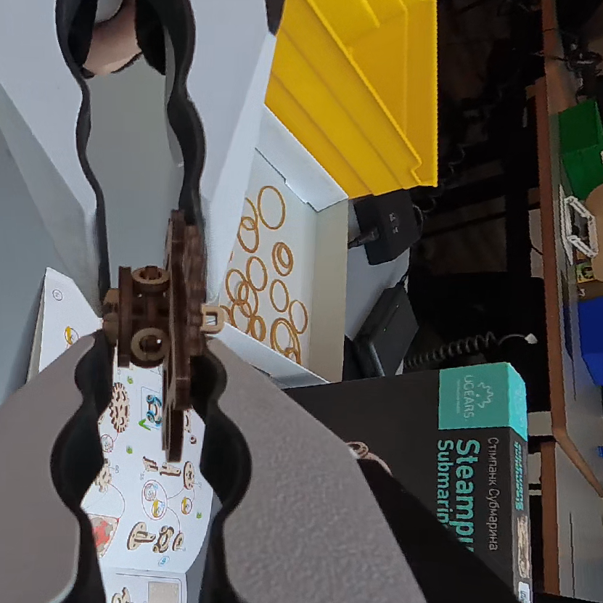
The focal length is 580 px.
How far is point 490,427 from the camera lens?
1.226ft

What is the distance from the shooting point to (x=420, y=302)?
250.5 cm

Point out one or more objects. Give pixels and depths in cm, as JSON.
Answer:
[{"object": "assembly", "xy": [162, 321], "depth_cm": 13.3}]

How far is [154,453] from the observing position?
1.060 feet

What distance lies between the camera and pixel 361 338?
615 mm

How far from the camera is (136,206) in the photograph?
1.228 ft

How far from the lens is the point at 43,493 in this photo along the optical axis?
77mm
